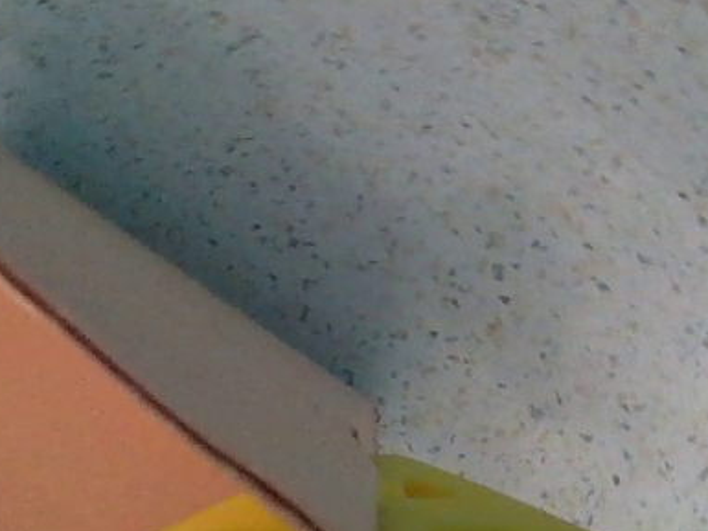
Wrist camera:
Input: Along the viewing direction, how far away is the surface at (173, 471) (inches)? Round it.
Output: ~8in.
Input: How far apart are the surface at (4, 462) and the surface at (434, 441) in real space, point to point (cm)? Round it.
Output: ~12cm.
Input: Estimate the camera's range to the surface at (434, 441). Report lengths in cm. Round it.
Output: ~21cm.
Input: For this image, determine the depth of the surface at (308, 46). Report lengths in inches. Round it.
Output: ~8in.
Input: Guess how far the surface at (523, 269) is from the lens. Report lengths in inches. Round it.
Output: ~8in.
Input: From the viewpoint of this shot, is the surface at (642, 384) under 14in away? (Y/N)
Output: Y.
